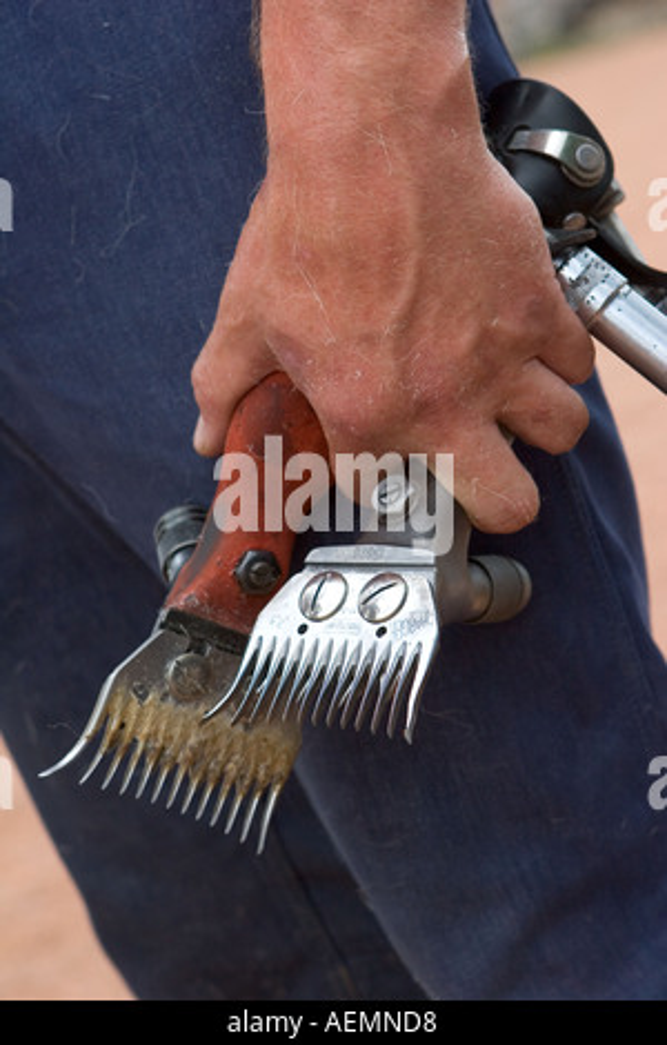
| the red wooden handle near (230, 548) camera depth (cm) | 86.9 |
